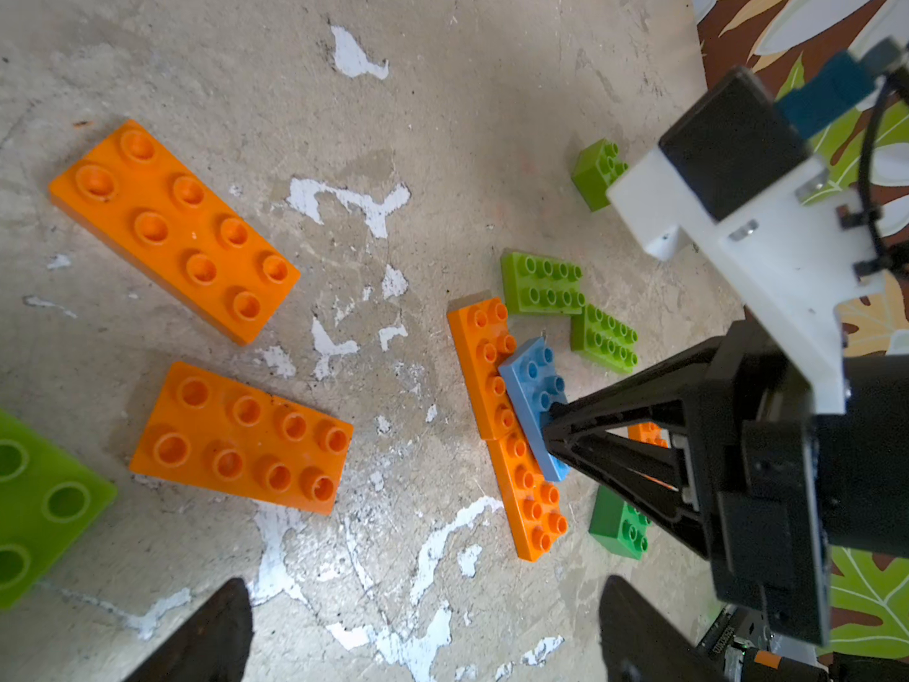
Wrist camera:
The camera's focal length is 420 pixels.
(1) Suppose the wrist-camera picture is spun 180 degrees. Of the orange brick at [127, 192] or the blue brick at [531, 378], which ends up closer to the image's top?
Solution: the blue brick
(2) A scan reads the image's pixels row by row starting from the bottom. Which does it reach first, the orange brick at [127, 192] or the blue brick at [531, 378]?
Solution: the blue brick
(3) A hand sweeping in sideways from the left side of the frame would come level with which one first, the orange brick at [127, 192] or the blue brick at [531, 378]?
Solution: the orange brick
(4) To help a person at the camera spot the orange brick at [127, 192], should I tell them it's right or left of the blue brick at [531, 378]?
Solution: left
